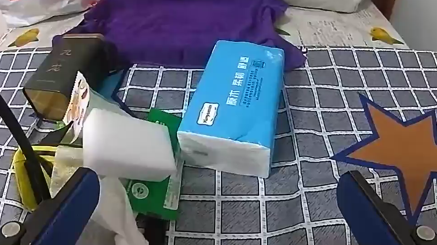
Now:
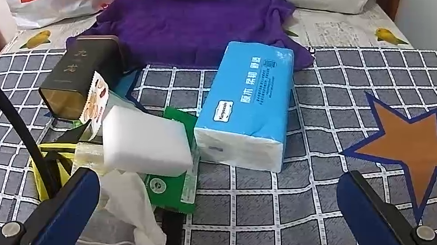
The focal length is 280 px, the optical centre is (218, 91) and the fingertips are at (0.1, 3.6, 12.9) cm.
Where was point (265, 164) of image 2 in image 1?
[252, 169]
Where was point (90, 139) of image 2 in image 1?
[71, 142]
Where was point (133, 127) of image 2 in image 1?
[114, 131]
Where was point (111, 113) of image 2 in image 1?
[91, 116]
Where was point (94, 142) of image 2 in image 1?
[74, 146]
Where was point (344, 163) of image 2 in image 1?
[335, 168]
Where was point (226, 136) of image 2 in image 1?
[210, 141]
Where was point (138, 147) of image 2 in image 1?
[119, 151]
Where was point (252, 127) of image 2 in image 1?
[238, 131]
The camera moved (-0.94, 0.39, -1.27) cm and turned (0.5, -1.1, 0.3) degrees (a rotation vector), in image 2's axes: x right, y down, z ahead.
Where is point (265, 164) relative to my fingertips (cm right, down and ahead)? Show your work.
In image 1: (252, 169)
Lens distortion: small
Corrected for the turn = (252, 169) rotated by (-0.5, 1.1, -0.3) degrees = (258, 172)
Disparity in y = 172 − 164 = 8 px, too small to triangulate
Estimated depth ≈ 27.9 cm
Right of the camera ≈ 4.8 cm
Down from the camera ≈ 7.6 cm
Offset = (right, down, depth) − fingertips = (4.8, 7.6, 27.9) − (0.1, 3.6, 12.9) = (4.7, 4.0, 15.0) cm
Between the fingers? no
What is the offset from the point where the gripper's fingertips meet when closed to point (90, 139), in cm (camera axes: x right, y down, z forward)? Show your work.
In image 1: (71, 142)
Lens distortion: too large to triangulate
Estimated depth ≈ 27.4 cm
Right of the camera ≈ -13.8 cm
Down from the camera ≈ 5.1 cm
Offset = (right, down, depth) − fingertips = (-13.8, 5.1, 27.4) − (0.1, 3.6, 12.9) = (-13.9, 1.5, 14.5) cm
Between the fingers? no
